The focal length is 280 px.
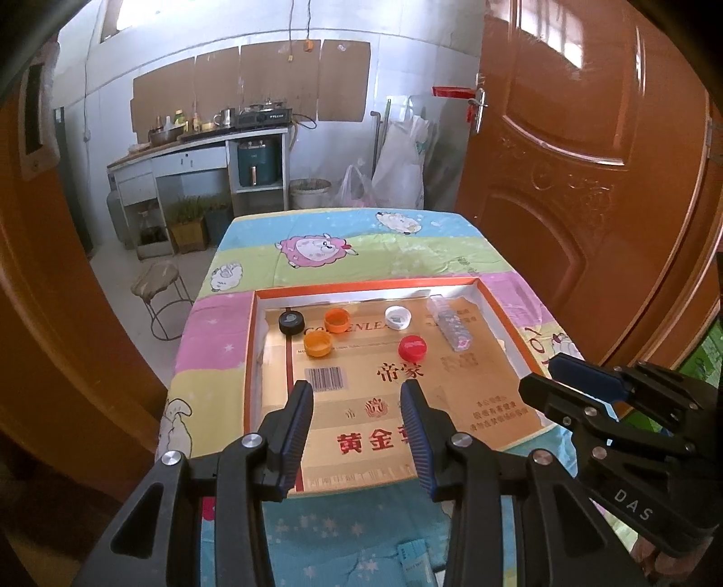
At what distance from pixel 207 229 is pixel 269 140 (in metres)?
0.689

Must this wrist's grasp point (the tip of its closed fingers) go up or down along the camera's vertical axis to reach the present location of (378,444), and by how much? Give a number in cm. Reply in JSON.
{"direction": "down", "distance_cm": 7.8}

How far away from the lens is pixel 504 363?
295mm

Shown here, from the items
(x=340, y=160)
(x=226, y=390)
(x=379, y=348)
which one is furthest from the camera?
(x=340, y=160)

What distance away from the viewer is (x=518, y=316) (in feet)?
1.195

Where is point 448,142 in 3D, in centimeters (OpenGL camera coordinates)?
(50.6, 98.5, -129.8)

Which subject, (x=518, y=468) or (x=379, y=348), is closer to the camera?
(x=518, y=468)

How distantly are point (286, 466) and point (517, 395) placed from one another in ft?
0.912

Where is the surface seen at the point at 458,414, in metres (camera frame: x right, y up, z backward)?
(0.097, -0.097, -0.247)

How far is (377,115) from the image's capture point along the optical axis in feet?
5.254

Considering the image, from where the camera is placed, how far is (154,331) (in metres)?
1.098

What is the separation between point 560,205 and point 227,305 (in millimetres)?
768

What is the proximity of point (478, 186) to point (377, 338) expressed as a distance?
2.803 ft

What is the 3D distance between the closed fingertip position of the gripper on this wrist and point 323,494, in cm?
12.6

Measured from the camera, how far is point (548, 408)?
0.112m

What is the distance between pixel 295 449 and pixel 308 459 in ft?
0.489

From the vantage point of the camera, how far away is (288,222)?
1.710 feet

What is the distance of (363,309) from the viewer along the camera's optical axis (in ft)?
1.134

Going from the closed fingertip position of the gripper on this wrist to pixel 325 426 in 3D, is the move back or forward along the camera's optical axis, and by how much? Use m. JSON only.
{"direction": "forward", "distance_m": 0.102}

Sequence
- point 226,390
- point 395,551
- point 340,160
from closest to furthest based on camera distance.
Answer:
1. point 395,551
2. point 226,390
3. point 340,160

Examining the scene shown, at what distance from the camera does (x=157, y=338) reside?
1.071 m

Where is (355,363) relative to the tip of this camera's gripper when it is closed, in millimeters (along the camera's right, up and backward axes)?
(-3, -15, -152)

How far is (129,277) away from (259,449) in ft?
6.656

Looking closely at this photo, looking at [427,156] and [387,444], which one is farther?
[427,156]

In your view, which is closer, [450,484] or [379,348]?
[450,484]

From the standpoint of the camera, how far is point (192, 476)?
2.45 inches

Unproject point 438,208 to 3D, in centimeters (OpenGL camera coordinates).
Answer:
(46.6, 62.9, -150.6)
